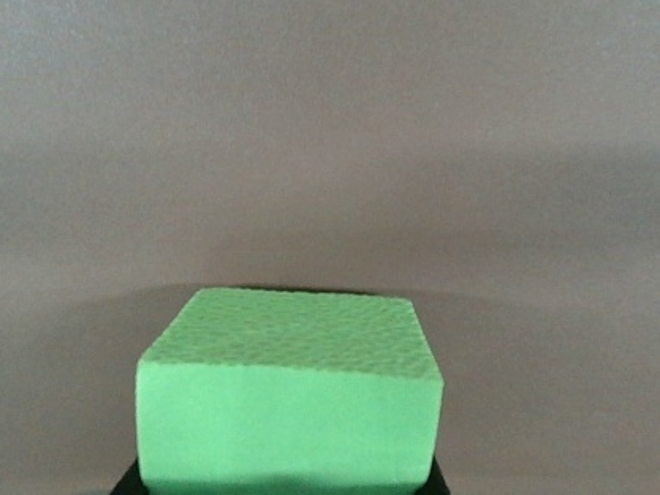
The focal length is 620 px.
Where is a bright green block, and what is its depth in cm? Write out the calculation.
Position in the image: (290, 404)
Edge pixels: (140, 455), (432, 455)
Size in pixels = 432 - 140 = 292 px
True size ≈ 6.0 cm
Depth = focal length × true size / size in pixels = 620 × 6.0 / 292 = 12.7 cm
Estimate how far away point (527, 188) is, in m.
0.181
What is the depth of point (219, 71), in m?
0.169
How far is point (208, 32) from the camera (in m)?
0.166
